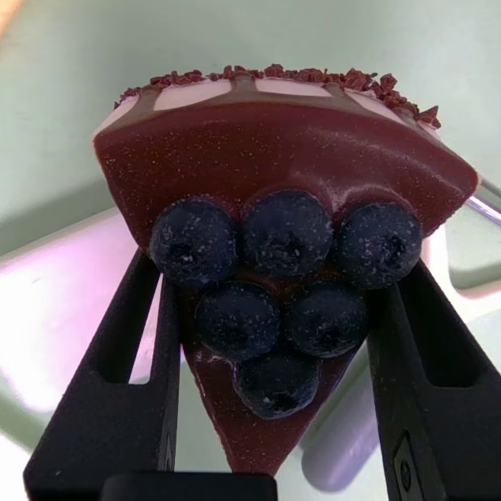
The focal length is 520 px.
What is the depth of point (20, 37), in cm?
17.7
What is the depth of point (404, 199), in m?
0.085
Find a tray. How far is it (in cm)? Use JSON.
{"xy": [476, 27], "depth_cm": 18.0}
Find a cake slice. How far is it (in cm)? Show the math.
Pixel: (286, 179)
Edge pixels: (182, 290), (468, 165)
Apparent span = sqrt((468 - 182)^2 + (290 - 165)^2) = 312 px
Physical span: about 5.2 cm
Distance from the camera = focal length * physical span / apparent span = 520 * 5.2 / 312 = 8.7 cm
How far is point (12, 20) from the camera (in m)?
0.175
